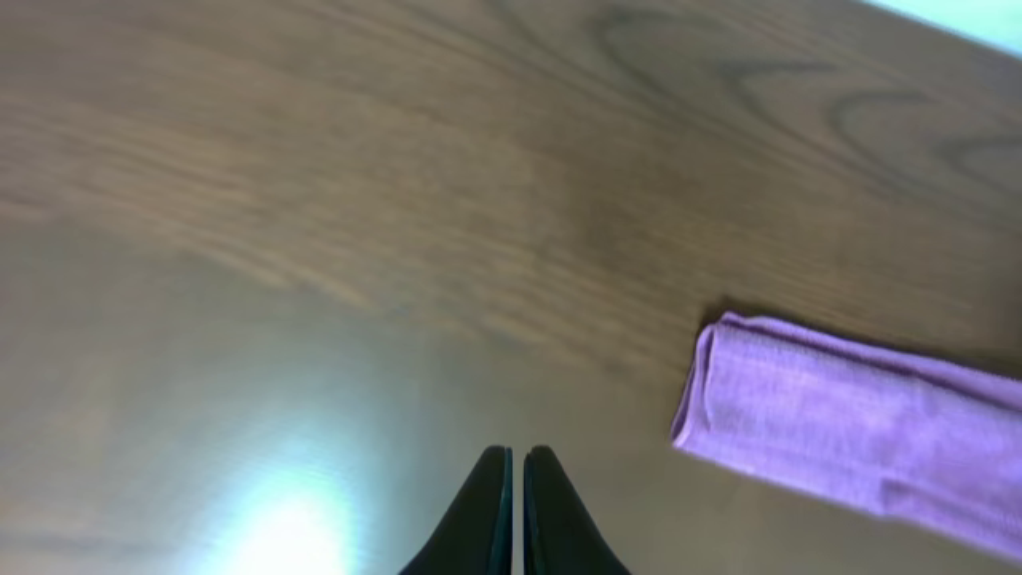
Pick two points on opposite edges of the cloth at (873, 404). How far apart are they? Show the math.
Real size ≈ 12.2 cm
Edges: (842, 504), (890, 351)
Size in pixels = √((890 - 842)² + (504 - 351)²) = 160 px
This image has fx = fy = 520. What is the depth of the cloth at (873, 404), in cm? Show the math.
Distance from the camera = focal length · real size / size in pixels = 520 · 12.2 / 160 = 39.6 cm
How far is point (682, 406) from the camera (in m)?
0.375
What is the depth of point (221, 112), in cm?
35.3
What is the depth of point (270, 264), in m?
0.348
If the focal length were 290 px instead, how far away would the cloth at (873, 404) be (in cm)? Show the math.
Distance from the camera = focal length · real size / size in pixels = 290 · 12.2 / 160 = 22.1 cm
